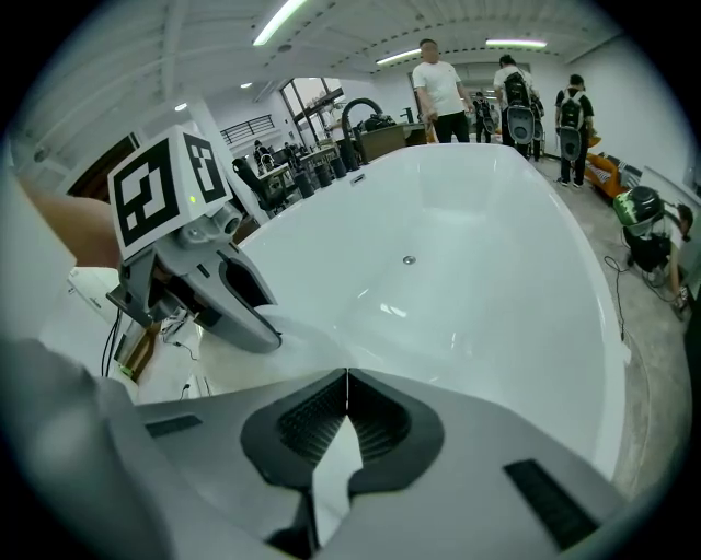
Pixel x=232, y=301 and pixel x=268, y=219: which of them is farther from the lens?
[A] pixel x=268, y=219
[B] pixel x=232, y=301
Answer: A
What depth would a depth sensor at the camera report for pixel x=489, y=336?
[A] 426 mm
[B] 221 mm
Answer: A
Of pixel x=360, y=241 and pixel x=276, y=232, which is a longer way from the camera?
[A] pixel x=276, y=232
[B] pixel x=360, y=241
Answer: B
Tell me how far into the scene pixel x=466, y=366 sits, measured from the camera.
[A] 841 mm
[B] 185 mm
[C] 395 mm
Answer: C
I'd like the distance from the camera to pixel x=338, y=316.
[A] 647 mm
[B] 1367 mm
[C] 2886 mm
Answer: A
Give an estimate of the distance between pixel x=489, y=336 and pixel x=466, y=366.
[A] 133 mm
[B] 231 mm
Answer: A
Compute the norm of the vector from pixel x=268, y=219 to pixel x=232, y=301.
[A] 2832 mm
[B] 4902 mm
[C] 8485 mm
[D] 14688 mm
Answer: A
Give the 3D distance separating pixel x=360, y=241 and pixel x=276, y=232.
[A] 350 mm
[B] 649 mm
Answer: A
